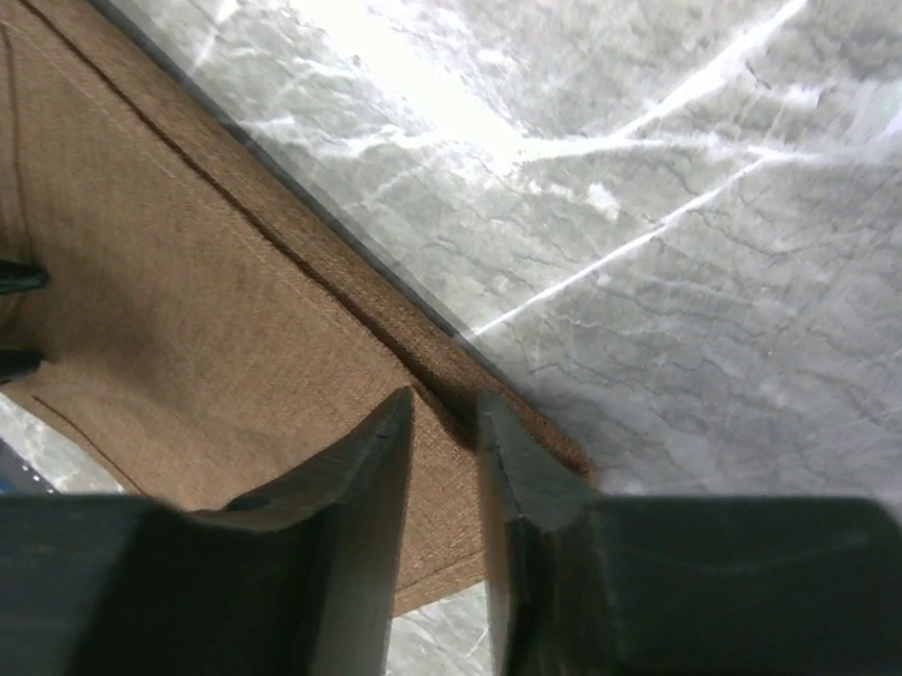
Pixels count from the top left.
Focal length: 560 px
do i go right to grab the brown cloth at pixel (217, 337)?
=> no
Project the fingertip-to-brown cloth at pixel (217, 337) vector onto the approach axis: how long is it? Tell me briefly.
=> Approx. 4.5 cm.
